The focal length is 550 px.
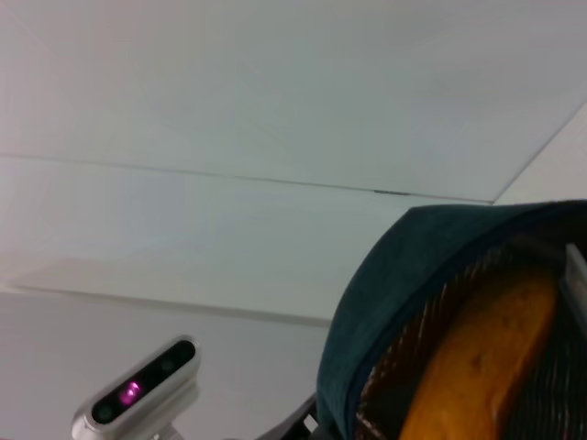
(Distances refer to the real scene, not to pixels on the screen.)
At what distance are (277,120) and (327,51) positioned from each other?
106mm

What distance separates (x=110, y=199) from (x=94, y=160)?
0.307ft

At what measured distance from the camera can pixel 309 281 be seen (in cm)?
94.0

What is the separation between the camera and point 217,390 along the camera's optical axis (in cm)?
129.0

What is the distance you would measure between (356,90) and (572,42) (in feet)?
0.56

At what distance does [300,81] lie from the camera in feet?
1.59

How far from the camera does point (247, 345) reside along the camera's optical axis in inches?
50.99

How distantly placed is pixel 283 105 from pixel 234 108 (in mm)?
48

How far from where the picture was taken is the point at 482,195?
2.083 feet

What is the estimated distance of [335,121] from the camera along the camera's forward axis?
53.1 centimetres

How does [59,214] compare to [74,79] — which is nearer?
[74,79]

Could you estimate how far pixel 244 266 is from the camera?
900mm

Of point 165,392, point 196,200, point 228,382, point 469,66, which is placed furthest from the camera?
point 228,382

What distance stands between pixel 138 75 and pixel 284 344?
2.972 feet

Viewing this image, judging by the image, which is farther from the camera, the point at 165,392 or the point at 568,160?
the point at 568,160

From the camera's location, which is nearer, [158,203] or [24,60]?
[24,60]

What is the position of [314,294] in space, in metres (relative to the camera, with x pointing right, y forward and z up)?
(0.027, 1.004, -0.132)

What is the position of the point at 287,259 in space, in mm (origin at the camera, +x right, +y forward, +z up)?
(-19, 860, -59)

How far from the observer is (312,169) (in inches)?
24.10

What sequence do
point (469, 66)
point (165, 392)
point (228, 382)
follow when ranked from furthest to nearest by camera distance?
point (228, 382) → point (469, 66) → point (165, 392)

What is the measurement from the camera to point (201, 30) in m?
0.44

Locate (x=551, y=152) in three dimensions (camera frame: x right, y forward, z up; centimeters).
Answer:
(24.7, 54.8, 6.8)

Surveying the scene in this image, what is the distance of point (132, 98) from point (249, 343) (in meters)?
0.87
